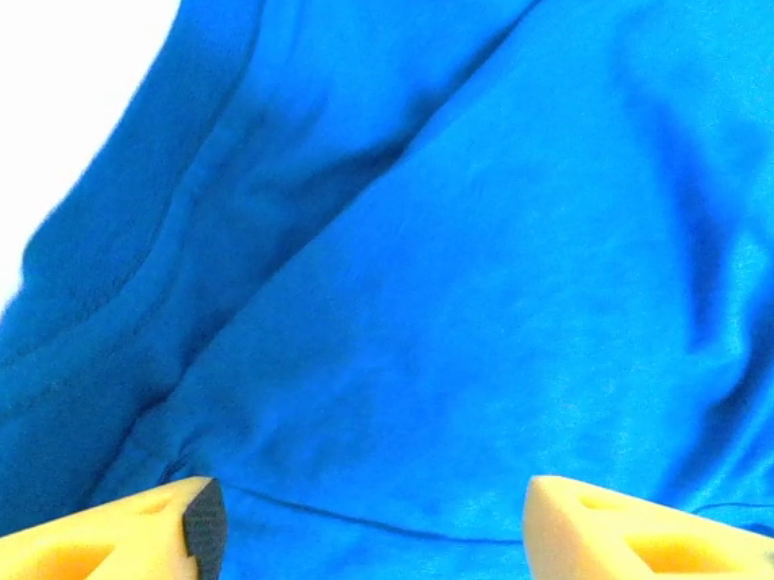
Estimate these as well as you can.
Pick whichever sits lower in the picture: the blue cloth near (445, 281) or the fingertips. The fingertips are lower in the picture.
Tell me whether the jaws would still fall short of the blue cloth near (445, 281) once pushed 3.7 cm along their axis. yes
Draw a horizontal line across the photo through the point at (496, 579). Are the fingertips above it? Yes.
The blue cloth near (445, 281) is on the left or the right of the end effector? Right, as far as I can tell.
